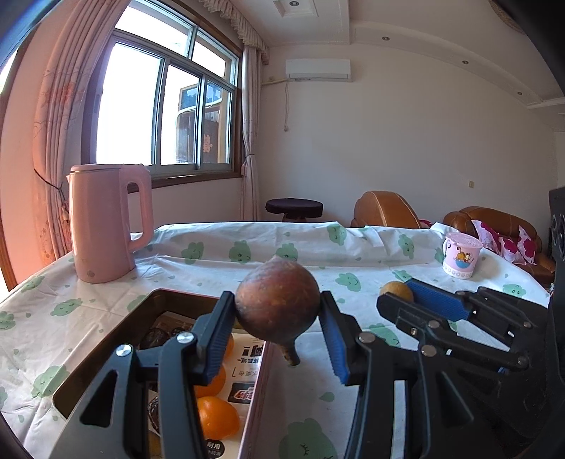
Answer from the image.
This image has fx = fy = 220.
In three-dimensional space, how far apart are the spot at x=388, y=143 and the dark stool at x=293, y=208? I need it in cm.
roughly 140.3 centimetres

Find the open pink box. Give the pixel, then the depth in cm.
x=105, y=339, 13.8 centimetres

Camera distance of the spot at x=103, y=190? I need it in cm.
Looks like 27.7 centimetres.

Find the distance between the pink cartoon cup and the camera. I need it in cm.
33.8 centimetres, roughly.

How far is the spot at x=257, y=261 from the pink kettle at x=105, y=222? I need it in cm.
That's roughly 30.0 centimetres.

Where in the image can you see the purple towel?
I don't see a purple towel.

